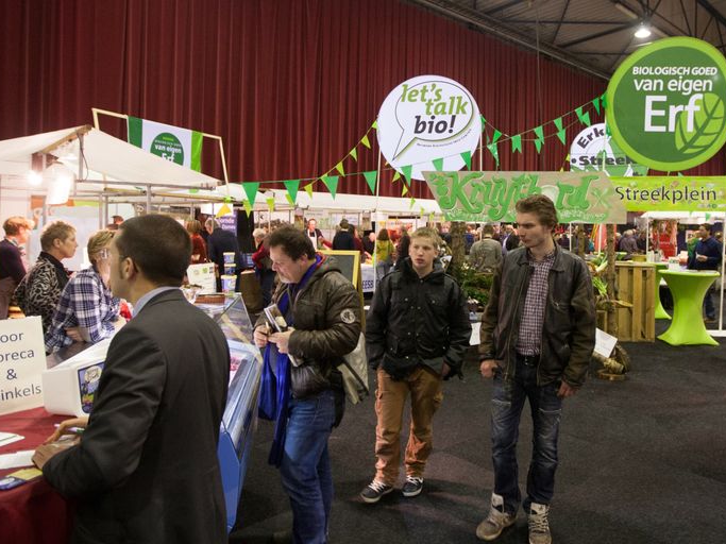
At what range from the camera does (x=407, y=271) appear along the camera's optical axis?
2.93 m

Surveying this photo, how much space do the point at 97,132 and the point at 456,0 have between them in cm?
1172

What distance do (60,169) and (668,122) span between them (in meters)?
5.09

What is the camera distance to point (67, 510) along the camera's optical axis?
4.55ft

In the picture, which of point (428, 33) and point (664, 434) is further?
point (428, 33)

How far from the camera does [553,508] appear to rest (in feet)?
9.45

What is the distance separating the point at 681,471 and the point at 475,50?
13485 millimetres

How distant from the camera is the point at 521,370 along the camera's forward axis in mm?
2499

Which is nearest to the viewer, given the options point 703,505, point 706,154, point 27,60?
point 703,505

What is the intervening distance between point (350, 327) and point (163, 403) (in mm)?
1025

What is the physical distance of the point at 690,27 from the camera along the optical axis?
51.4ft

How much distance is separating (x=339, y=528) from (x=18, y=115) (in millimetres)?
7448

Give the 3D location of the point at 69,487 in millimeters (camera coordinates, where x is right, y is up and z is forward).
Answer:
(-582, -427, 1117)

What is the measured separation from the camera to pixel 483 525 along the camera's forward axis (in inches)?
102

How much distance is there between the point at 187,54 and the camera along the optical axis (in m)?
9.47

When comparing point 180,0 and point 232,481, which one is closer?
point 232,481

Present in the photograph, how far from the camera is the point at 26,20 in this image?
7.55m

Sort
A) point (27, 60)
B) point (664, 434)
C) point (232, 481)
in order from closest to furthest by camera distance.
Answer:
point (232, 481)
point (664, 434)
point (27, 60)

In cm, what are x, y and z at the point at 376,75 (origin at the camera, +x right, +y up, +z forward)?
(30, 436, 1271)

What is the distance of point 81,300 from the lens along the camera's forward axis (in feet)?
8.65

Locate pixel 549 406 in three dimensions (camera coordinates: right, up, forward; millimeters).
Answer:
(798, -578, 2470)

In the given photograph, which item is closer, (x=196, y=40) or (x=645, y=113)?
(x=645, y=113)

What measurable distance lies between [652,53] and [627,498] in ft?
12.3
